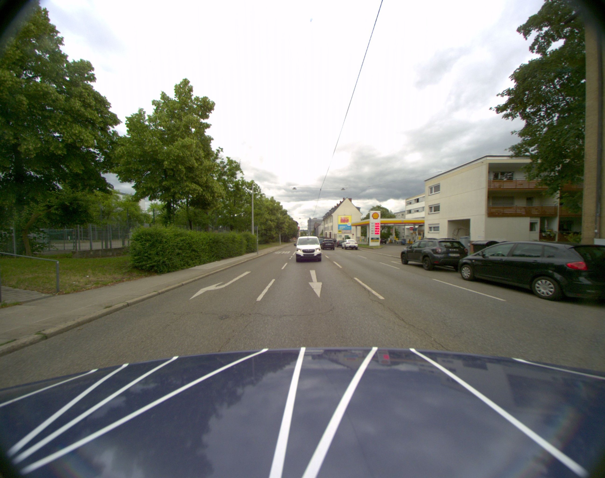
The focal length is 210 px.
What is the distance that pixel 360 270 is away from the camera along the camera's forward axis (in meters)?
11.4

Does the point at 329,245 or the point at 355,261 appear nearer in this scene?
the point at 355,261

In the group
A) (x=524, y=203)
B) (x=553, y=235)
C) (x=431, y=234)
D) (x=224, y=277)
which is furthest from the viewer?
(x=431, y=234)

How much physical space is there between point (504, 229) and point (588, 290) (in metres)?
21.6

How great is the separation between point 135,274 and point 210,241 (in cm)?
530

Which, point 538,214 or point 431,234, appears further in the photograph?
point 431,234

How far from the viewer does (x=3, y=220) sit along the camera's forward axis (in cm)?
1096

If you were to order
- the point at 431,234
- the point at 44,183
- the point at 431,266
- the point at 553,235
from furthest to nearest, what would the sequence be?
1. the point at 431,234
2. the point at 553,235
3. the point at 44,183
4. the point at 431,266

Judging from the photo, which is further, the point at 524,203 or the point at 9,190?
the point at 524,203

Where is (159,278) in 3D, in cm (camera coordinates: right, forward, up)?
(-602, 885, -155)

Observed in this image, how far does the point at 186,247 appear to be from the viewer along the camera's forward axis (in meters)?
11.0

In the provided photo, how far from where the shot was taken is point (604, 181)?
7.35 metres

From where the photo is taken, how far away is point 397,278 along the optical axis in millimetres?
9180

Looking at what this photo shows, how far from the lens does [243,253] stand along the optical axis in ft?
68.8

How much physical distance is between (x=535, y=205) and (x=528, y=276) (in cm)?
2583

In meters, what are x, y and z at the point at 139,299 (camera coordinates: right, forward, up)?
(-4.67, 6.05, -1.64)

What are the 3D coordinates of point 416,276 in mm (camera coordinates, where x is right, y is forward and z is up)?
(5263, 9863, -1618)

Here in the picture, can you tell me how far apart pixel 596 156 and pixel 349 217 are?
70815 mm

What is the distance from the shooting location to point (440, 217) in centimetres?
2832

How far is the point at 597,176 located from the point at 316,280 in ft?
35.1

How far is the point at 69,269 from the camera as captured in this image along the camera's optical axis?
8186mm

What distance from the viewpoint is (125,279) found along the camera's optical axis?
820cm

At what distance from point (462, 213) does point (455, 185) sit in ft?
11.7
